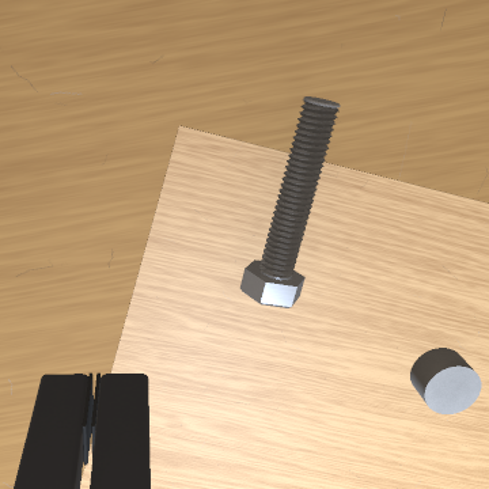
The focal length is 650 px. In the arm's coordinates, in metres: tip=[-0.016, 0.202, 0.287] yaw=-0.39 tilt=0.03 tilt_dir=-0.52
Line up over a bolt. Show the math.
Bolt: at (292, 209)
Going straight down, the gripper lands at: (108, 147)
Offset right in the image ≈ 0.099 m
Offset up in the image ≈ -0.030 m
Image right, in the arm's axes = (cos(yaw), sin(yaw)) = (cos(-0.39), sin(-0.39)) = (0.925, -0.380)
Image up, in the arm's axes = (-sin(yaw), cos(yaw)) = (0.380, 0.925)
Move = offset right * image right + offset up * image up = 0.099 * (0.925, -0.380) + (-0.030) * (0.380, 0.925) = (0.080, -0.065) m
Target = tip + move = (-0.016, 0.202) + (0.080, -0.065) = (0.064, 0.137) m
Length of the move = sqrt(0.080^2 + (-0.065)^2) = 0.103 m
Lined up before the move (within 0.02 m)? 0.103 >= 0.02, so no
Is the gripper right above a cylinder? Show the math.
Cylinder: at (444, 381)
Going straight down, the gripper lands at: (108, 147)
Offset right in the image ≈ 0.203 m
Offset up in the image ≈ -0.142 m
Image right, in the arm's axes = (cos(yaw), sin(yaw)) = (cos(-0.39), sin(-0.39)) = (0.925, -0.380)
Image up, in the arm's axes = (-sin(yaw), cos(yaw)) = (0.380, 0.925)
Move = offset right * image right + offset up * image up = 0.203 * (0.925, -0.380) + (-0.142) * (0.380, 0.925) = (0.134, -0.208) m
Target = tip + move = (-0.016, 0.202) + (0.134, -0.208) = (0.118, -0.006) m
Length of the move = sqrt(0.134^2 + (-0.208)^2) = 0.247 m
Lined up (within 0.02 m)? 0.247 >= 0.02, so no
